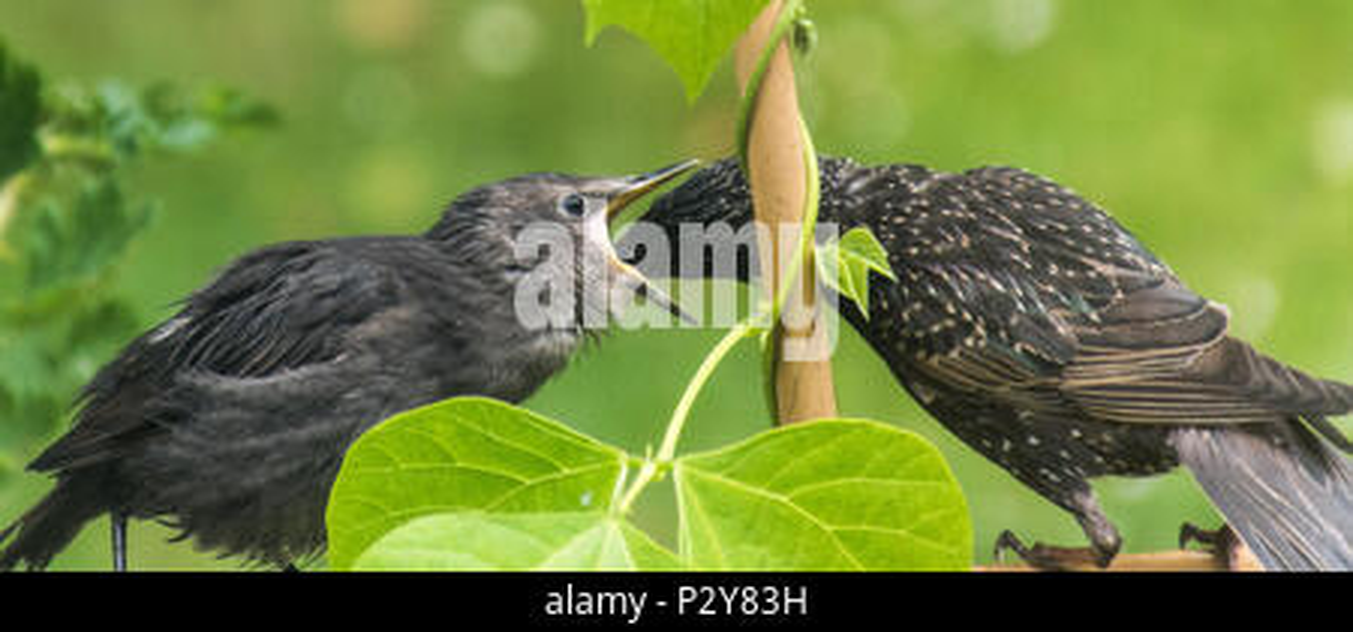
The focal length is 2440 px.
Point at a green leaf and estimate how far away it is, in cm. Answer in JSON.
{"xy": [515, 546], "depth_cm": 56.6}
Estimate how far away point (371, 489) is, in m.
0.585
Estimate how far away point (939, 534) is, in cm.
57.8
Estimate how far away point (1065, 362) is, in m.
0.734
